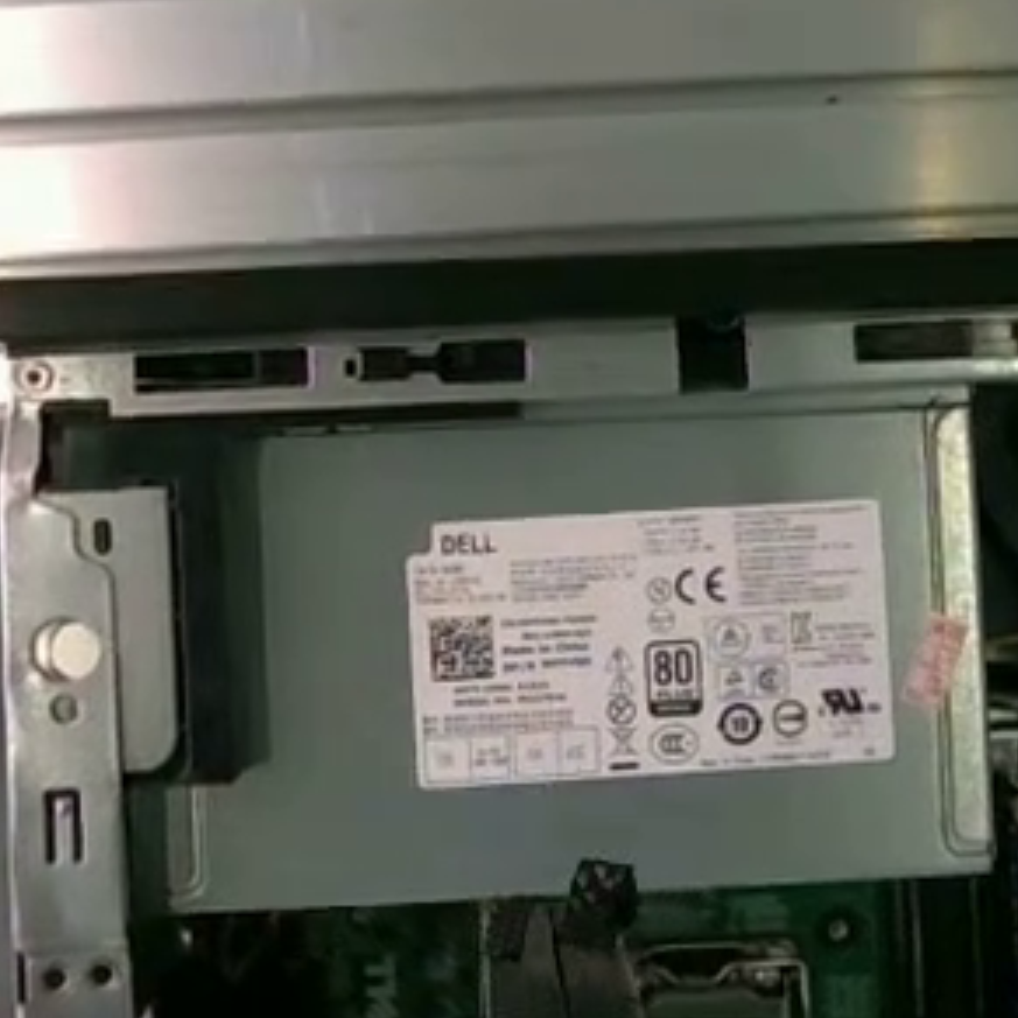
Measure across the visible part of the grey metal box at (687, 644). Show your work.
Actual size ≈ 11.4 cm
Endpoints: (266, 667), (972, 630)
Size in the image = √((972 - 266)² + (667 - 630)²) = 707 px
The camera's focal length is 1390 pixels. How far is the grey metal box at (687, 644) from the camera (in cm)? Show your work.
Distance = focal length × actual size / size in the image = 1390 × 11.4 / 707 = 22.4 cm
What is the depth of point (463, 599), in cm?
22.2
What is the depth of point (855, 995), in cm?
36.0
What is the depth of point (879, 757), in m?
0.223
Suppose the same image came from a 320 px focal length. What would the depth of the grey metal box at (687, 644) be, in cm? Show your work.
Distance = focal length × actual size / size in the image = 320 × 11.4 / 707 = 5.2 cm
